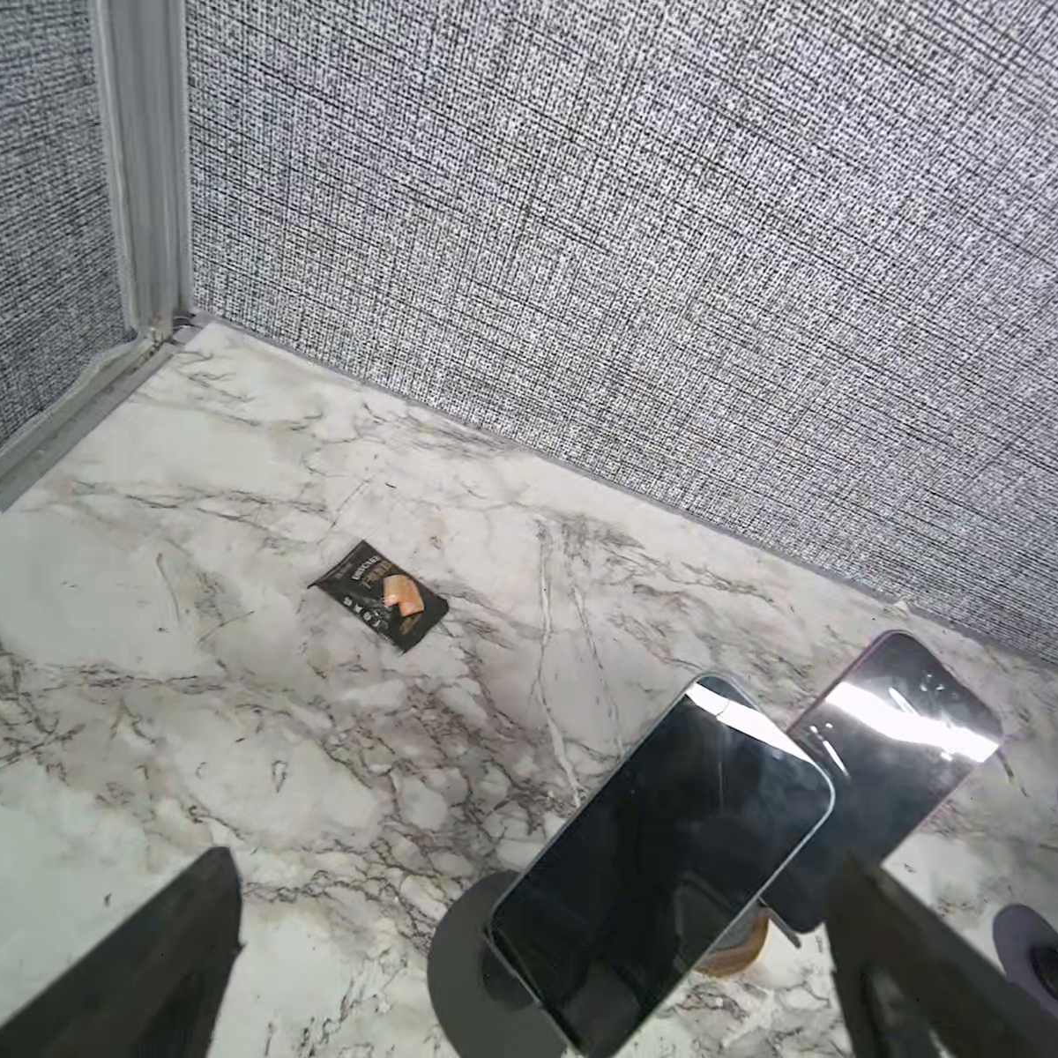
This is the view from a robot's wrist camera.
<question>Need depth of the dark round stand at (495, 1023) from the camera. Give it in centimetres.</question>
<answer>28 centimeters</answer>
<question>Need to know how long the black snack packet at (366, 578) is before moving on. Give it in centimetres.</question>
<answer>7 centimeters</answer>
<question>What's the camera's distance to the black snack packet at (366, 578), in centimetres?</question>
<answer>39 centimeters</answer>
